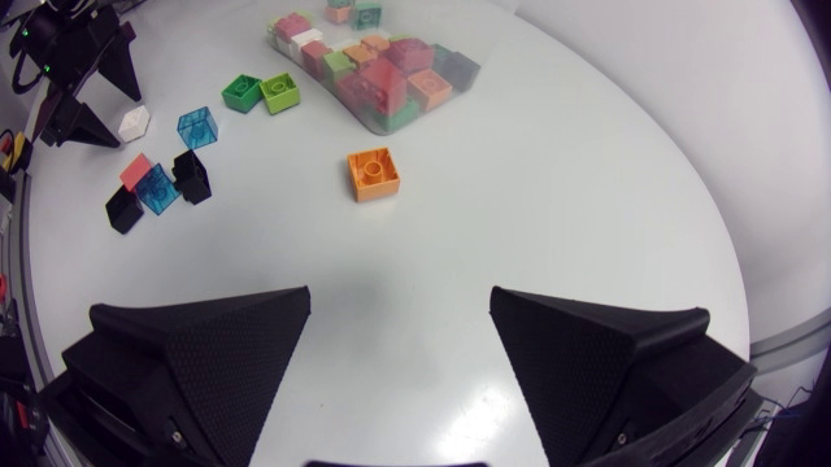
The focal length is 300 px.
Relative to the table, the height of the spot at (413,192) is 0 in.
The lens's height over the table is 8 in.
